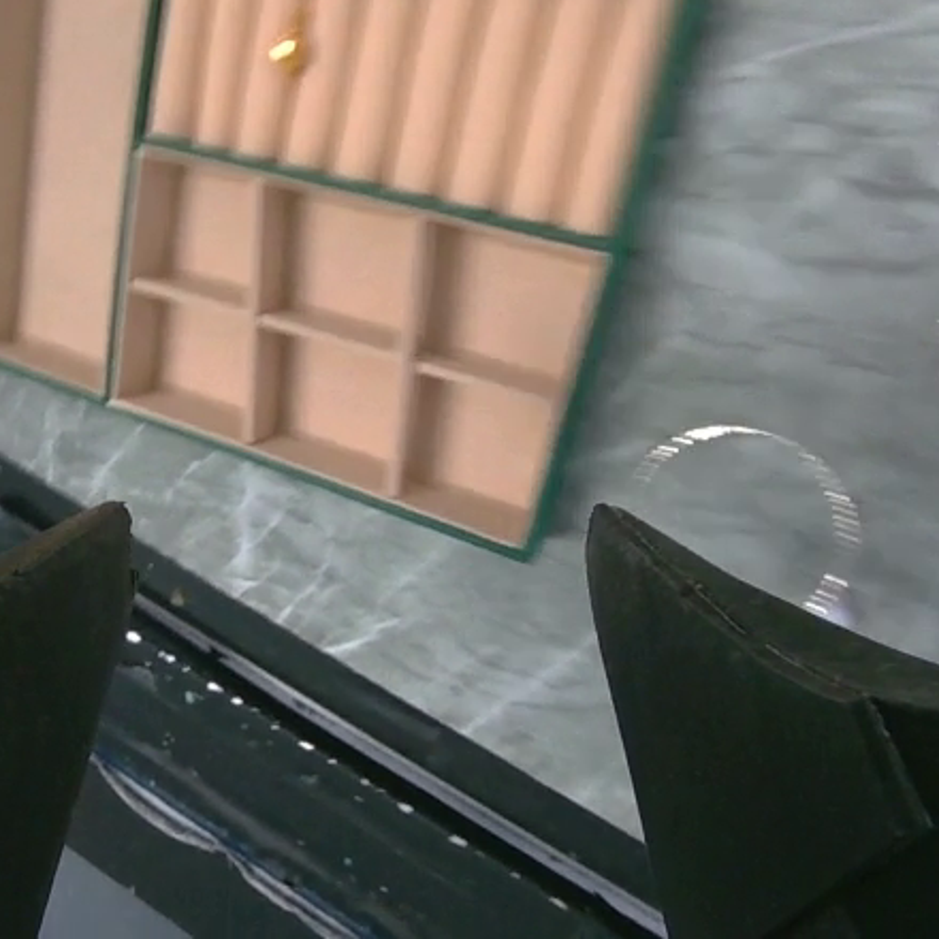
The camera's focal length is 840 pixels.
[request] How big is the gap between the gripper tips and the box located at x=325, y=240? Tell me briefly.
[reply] The box located at x=325, y=240 lies roughly 12.9 cm from the fingertips.
